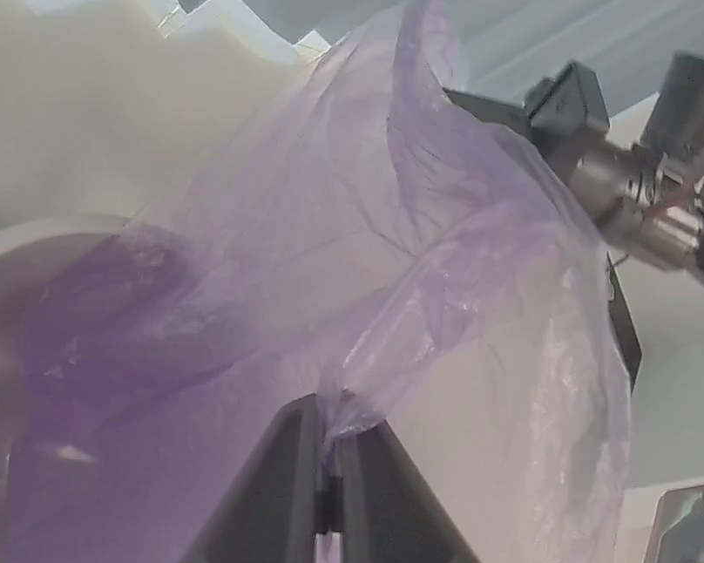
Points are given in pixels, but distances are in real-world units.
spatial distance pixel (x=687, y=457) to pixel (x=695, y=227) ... 1121 millimeters
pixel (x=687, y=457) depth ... 998 millimeters
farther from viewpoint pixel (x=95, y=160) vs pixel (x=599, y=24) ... pixel (x=599, y=24)
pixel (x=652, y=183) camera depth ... 219 millimeters
